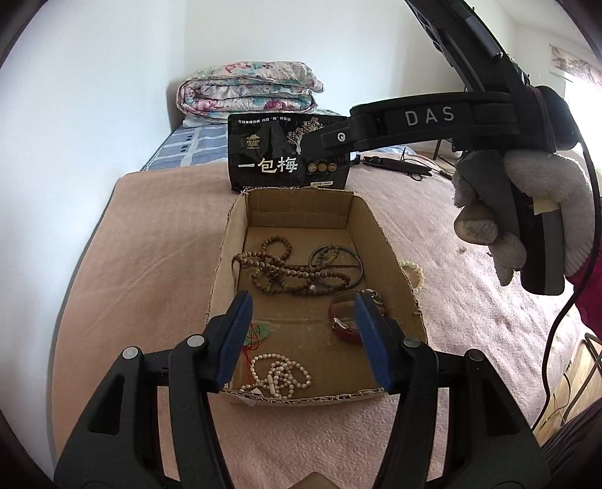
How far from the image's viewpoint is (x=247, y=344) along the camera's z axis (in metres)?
0.20

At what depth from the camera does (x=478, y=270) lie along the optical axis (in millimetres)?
305

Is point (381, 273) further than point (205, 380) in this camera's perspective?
Yes

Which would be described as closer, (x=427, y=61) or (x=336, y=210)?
(x=336, y=210)

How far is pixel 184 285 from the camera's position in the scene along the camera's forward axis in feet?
0.82

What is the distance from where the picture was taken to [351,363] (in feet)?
0.63

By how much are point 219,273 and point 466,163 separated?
0.21m

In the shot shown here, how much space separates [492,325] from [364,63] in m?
1.89

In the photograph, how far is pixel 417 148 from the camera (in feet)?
6.64

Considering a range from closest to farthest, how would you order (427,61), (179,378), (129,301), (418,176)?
(179,378) < (129,301) < (418,176) < (427,61)

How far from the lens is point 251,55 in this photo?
116.4cm

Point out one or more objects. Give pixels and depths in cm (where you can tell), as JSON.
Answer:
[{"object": "pearl bracelet", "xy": [418, 272]}, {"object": "folded quilt", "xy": [248, 88], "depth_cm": 93.7}, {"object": "pearl necklace", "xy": [281, 372]}, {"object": "bed", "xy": [158, 233], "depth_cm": 31.8}, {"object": "open cardboard box", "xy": [371, 244], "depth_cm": 27.8}, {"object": "snack bag", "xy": [288, 155], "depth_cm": 41.7}]

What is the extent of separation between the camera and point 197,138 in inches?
31.14

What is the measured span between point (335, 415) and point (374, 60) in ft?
6.71

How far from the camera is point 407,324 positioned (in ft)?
0.61

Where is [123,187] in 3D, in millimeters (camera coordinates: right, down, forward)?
(-405, -113, 402)

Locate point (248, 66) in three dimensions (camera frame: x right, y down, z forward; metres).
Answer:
(-0.254, -0.813, 0.863)

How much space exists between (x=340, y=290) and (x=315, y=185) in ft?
0.80
